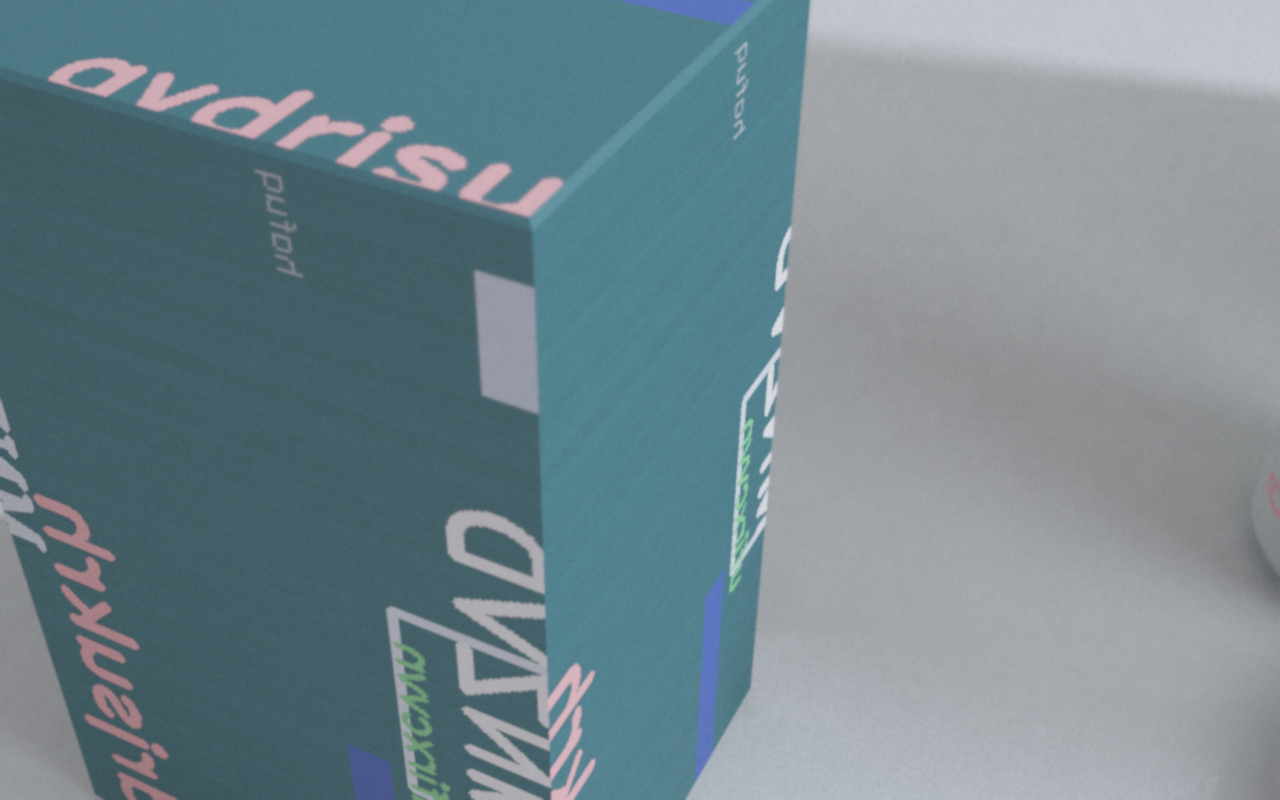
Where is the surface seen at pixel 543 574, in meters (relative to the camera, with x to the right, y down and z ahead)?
(-0.010, 0.018, 0.157)

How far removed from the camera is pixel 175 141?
14.6 centimetres

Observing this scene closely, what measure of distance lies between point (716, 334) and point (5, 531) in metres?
0.160

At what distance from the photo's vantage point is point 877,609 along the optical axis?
0.270m

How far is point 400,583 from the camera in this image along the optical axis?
0.169 meters

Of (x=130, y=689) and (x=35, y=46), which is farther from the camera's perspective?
(x=130, y=689)

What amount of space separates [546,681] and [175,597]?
0.054 m

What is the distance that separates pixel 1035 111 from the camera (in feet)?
1.354

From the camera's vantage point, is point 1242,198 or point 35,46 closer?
point 35,46

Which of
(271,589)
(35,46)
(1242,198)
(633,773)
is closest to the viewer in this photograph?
(35,46)

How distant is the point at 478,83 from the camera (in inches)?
5.96

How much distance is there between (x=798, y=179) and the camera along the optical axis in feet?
1.257

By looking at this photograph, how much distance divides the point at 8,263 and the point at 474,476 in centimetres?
5.9

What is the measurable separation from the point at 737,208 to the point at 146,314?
0.066 meters

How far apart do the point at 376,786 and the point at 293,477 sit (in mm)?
50

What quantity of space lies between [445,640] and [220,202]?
0.177 feet

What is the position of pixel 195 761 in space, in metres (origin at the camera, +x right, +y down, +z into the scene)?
(-0.061, 0.050, 0.215)

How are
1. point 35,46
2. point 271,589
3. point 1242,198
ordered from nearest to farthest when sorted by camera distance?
point 35,46, point 271,589, point 1242,198

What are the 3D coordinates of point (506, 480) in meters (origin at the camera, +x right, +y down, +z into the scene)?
(-0.013, 0.008, 0.152)

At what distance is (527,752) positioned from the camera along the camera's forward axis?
177mm

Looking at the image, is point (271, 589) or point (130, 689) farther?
point (130, 689)

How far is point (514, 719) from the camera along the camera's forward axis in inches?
6.85

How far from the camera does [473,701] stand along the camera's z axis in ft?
0.576
